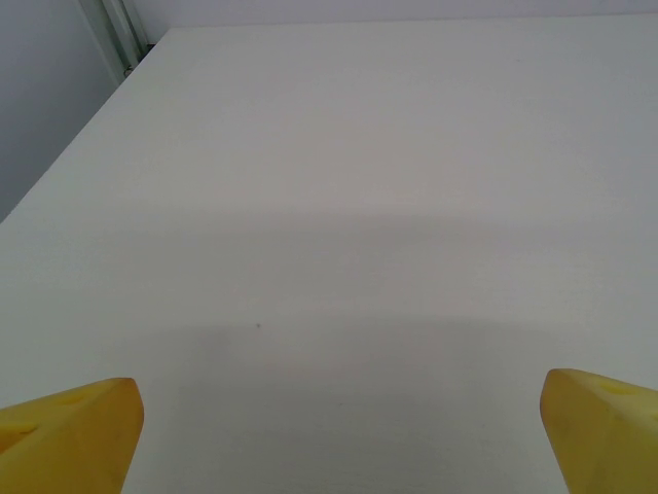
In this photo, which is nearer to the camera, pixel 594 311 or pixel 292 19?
pixel 594 311

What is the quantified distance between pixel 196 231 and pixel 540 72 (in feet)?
1.01

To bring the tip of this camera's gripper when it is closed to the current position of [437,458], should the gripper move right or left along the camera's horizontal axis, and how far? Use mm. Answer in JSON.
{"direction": "right", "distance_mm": 39}

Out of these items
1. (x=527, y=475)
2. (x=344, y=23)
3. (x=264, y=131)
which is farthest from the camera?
(x=344, y=23)

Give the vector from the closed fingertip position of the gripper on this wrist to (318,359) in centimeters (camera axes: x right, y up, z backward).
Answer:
(-0.5, -1.5, -8.4)

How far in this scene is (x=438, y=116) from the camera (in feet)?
0.99

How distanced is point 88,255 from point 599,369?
26.0cm

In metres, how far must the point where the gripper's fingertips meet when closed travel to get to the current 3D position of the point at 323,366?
0.08

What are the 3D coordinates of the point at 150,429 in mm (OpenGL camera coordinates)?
(-71, -73, -161)

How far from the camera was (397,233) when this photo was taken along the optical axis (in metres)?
0.22

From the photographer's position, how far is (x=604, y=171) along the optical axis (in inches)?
9.77

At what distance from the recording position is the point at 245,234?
0.758ft

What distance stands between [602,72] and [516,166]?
158 millimetres

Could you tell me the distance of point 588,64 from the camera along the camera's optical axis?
0.34 meters

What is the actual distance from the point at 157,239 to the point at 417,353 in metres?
0.16

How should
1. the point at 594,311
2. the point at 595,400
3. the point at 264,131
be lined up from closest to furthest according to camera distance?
1. the point at 595,400
2. the point at 594,311
3. the point at 264,131

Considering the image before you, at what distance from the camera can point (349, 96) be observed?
1.080 ft

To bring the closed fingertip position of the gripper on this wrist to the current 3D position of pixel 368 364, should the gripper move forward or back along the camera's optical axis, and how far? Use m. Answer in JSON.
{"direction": "forward", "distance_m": 0.081}

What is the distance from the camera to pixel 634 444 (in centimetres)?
6.6

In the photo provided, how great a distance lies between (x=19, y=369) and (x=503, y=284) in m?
0.23

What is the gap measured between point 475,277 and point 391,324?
0.05 metres

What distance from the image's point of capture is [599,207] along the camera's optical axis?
228mm

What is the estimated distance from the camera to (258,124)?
310mm

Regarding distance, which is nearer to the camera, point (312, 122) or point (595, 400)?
point (595, 400)

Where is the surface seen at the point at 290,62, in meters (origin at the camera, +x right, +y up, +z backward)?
(-0.034, 0.175, -0.380)

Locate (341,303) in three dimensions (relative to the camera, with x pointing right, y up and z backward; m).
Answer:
(0.008, -0.027, -0.196)

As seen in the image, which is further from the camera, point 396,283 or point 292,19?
point 292,19
